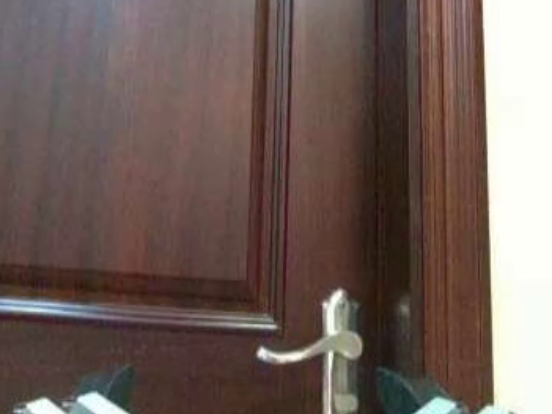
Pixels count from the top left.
How far does the point at (381,106) lie from the point of view of this shot (cm)?
Answer:
Approximately 65.1 centimeters.
please estimate depth for the point at (532,304)
I need it in cm.
Answer:
Approximately 55.4 centimeters.
Work out how far the point at (397,16) is from the point at (381,106). I need it in cm.
Answer:
Approximately 8.2 centimeters.
Report the point-to-point distance between the point at (65,317) and the point at (73,277). I need it in cm.
Answer:
Approximately 3.5 centimeters.
From the point at (532,304), how far is the point at (535,279) (cm)?
Answer:
Approximately 2.0 centimeters.
What's the z-distance of the point at (397,16) from the camera (cm)?
Answer:
Approximately 62.6 centimeters.
What is the distance between the camera and the point at (10,51) (cm)?
Answer:
Approximately 60.4 centimeters.
